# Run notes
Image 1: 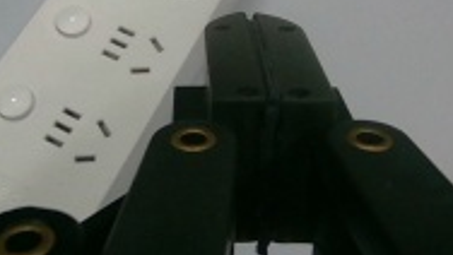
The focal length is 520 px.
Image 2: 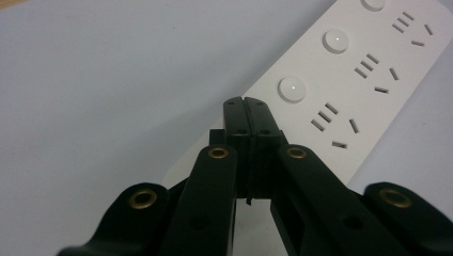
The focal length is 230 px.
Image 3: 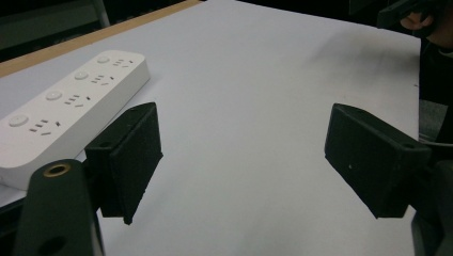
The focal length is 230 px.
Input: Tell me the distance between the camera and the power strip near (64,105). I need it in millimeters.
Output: I'd estimate 234 mm.
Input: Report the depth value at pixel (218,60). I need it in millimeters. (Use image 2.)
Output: Its depth is about 159 mm.
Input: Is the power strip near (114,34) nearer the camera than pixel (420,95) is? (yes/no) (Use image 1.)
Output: yes
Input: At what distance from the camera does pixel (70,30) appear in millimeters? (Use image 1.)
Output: Maybe 214 mm.
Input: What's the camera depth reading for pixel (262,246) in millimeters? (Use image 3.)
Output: It's about 168 mm away.
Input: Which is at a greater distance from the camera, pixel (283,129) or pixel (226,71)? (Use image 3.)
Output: Pixel (226,71) is the more distant one.
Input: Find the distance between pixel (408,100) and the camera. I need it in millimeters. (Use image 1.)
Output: Approximately 250 mm.
